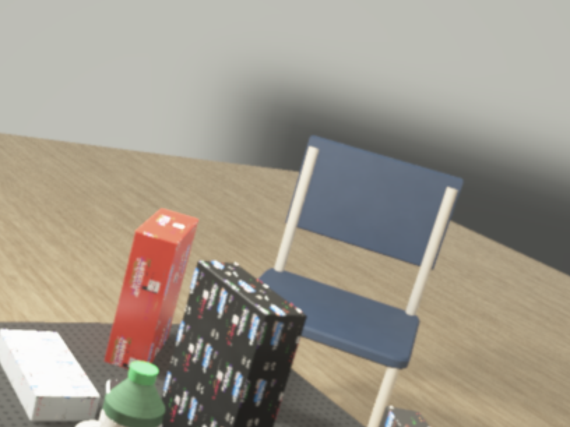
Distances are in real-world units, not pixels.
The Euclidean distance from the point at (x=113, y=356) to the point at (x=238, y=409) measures 0.35 m.
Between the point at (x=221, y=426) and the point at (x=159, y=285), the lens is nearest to the point at (x=221, y=426).
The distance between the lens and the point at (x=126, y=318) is 1.28 m.
